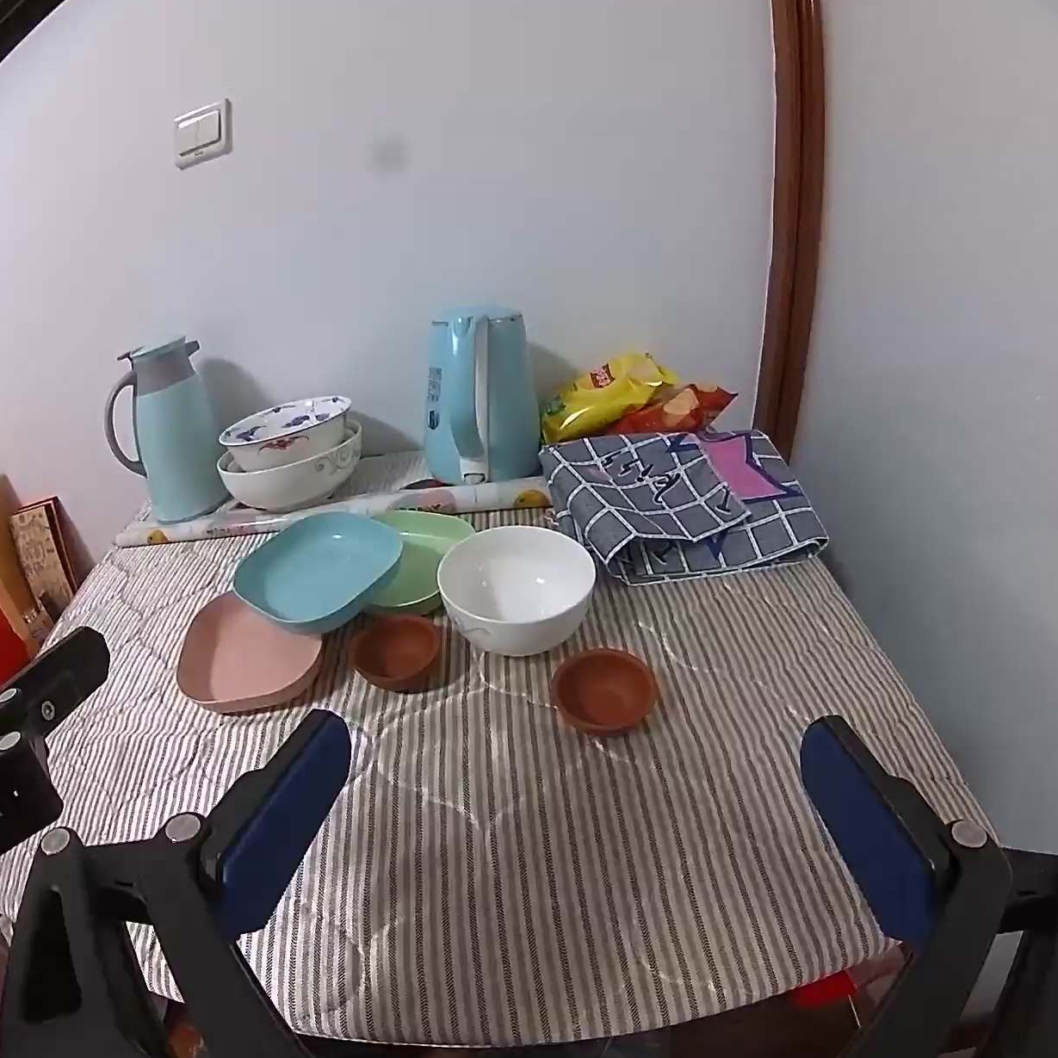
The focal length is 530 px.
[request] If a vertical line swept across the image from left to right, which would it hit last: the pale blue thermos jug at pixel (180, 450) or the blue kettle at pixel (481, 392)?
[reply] the blue kettle
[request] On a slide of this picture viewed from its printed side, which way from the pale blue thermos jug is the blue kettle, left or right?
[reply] right
